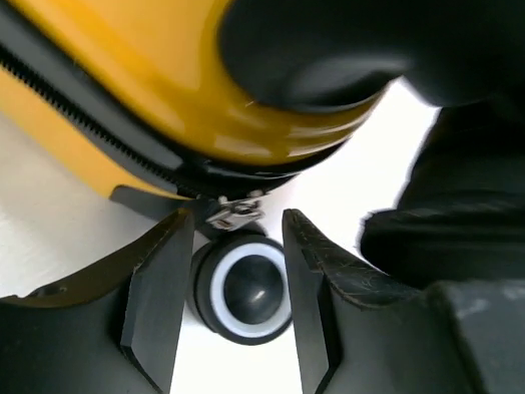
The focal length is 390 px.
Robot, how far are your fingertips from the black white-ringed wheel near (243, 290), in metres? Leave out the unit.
0.07
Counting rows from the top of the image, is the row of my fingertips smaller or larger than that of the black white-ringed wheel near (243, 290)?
smaller
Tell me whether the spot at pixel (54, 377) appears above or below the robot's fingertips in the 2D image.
below
